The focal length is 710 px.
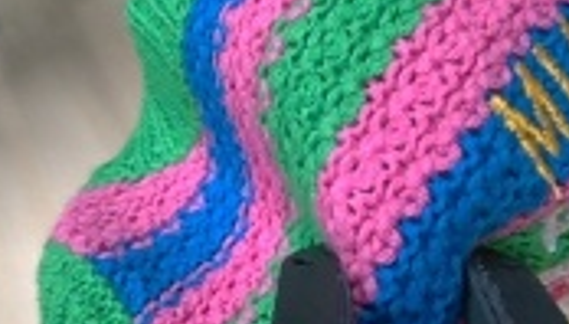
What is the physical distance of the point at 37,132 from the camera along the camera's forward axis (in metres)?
0.297

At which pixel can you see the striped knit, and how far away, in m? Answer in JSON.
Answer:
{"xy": [423, 132], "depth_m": 0.087}

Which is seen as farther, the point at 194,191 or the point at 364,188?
the point at 194,191

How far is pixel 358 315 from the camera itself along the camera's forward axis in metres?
0.088

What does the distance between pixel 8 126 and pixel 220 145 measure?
0.207 meters

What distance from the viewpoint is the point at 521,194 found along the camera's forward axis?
8.7cm

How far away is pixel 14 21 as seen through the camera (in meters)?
0.343

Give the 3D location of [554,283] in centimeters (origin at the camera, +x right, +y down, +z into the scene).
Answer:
(4.0, 1.8, 10.2)

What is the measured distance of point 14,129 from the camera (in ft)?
0.998

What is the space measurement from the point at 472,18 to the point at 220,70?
0.039 metres

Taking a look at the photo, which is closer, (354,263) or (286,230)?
(354,263)

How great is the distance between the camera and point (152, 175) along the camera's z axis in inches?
5.79

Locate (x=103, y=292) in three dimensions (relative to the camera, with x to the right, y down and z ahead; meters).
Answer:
(-0.033, 0.024, 0.131)

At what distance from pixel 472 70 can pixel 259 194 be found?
0.148 feet

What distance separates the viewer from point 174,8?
0.123 meters

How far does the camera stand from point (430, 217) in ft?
0.282

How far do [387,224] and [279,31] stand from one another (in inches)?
1.22

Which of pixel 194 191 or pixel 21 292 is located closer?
pixel 194 191
